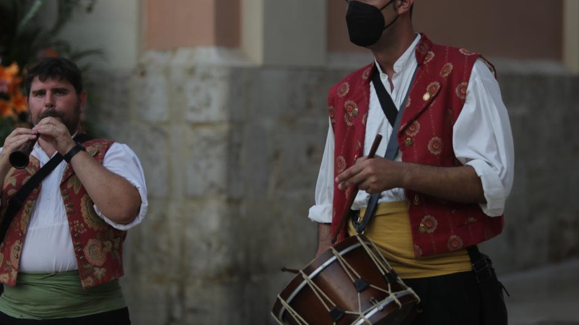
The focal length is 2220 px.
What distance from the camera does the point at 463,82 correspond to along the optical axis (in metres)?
6.58

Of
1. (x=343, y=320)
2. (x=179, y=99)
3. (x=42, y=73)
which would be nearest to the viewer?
(x=343, y=320)

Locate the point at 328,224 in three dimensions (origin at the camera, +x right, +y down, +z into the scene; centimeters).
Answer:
(13, 20, 726)

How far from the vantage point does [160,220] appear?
13.9 meters

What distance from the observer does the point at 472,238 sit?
6.58 m

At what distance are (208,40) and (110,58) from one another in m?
0.90

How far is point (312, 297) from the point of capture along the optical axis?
21.5 ft

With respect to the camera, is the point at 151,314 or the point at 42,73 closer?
the point at 42,73

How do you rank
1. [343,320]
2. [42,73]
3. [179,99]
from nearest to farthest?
[343,320] → [42,73] → [179,99]

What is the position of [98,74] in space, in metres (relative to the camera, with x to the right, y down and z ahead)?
(-1.23, -0.57, 14.27)

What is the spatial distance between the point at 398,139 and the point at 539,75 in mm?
13196

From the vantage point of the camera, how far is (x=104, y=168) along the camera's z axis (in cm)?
719

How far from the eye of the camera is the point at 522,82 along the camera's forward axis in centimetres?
1919

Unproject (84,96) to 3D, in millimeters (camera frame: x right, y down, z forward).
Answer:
(-724, -235, 7823)

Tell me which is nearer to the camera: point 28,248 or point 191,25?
point 28,248

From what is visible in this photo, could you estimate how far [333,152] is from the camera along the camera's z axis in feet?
24.1

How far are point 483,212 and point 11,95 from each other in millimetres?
6289

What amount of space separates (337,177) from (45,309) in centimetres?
128

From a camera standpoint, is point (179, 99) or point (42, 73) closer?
point (42, 73)

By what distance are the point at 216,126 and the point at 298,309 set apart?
6899mm

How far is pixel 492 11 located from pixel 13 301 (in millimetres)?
12221

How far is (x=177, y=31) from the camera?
14.0 m

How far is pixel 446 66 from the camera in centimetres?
668
